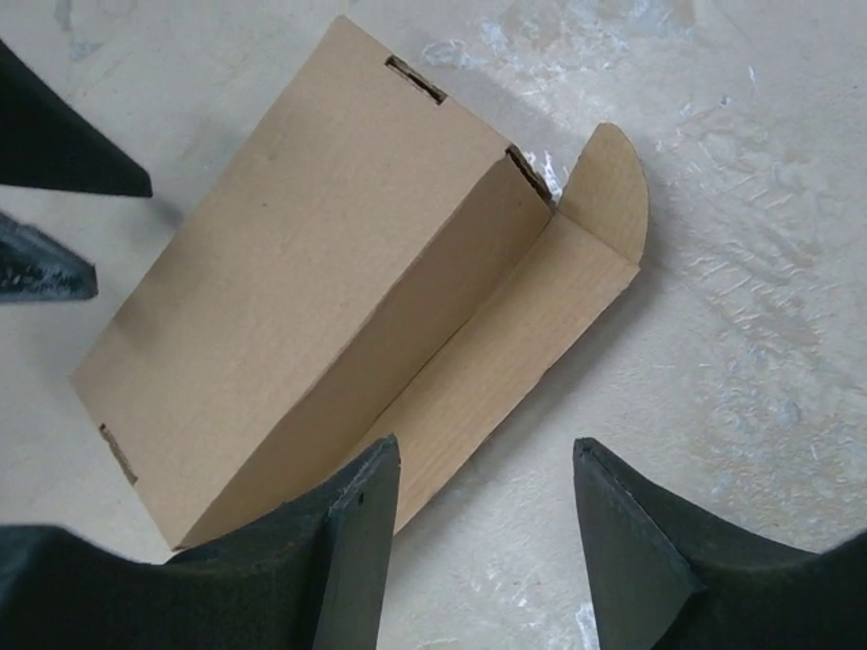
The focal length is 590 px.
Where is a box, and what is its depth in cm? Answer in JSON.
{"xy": [374, 287], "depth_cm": 19.1}
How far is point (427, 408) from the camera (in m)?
0.230
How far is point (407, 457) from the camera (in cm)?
22.9
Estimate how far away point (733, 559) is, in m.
0.068
